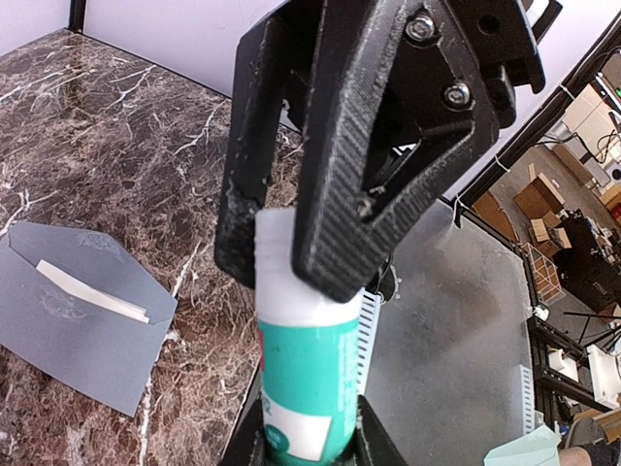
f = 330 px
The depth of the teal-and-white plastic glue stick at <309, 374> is 0.064 metres.
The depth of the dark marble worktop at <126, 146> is 0.418 metres.
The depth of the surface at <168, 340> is 0.301 metres.
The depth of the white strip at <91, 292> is 0.286 metres.
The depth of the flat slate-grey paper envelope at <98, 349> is 0.260 metres.
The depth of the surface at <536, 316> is 0.562 metres.
